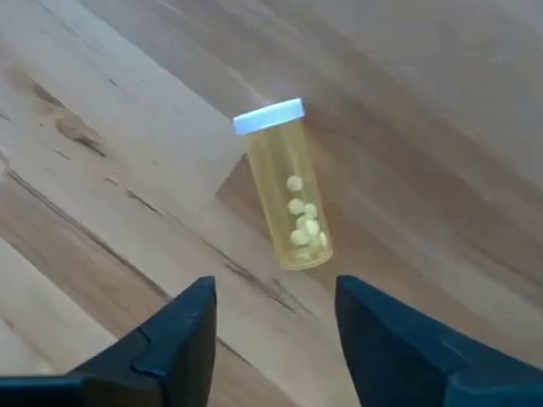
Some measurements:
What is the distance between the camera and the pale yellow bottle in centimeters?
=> 16.2 centimetres
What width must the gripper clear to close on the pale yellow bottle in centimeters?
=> 2.5 centimetres
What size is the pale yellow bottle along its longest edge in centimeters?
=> 6.9 centimetres
